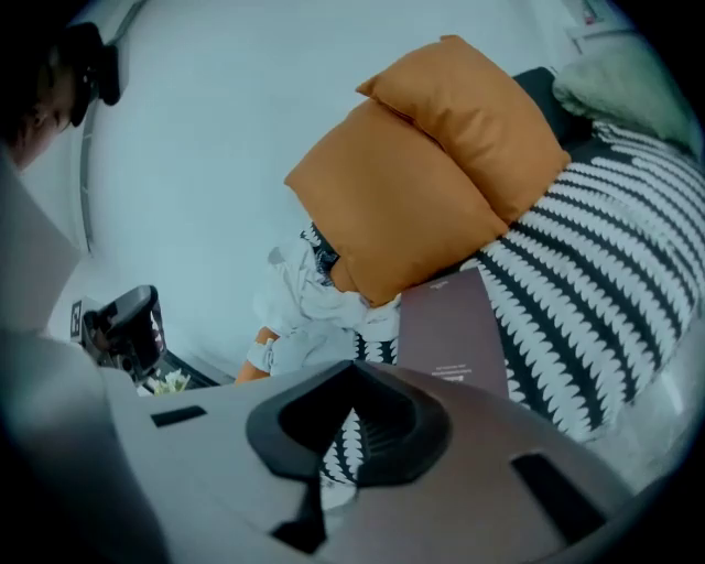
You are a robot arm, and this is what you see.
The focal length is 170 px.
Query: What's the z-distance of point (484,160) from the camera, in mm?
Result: 236 mm
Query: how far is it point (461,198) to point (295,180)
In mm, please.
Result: 412 mm
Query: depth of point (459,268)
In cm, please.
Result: 30.7 cm
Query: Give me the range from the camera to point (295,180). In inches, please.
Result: 16.2 in
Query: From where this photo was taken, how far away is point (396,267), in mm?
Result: 337 mm
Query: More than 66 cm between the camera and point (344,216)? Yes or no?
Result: no
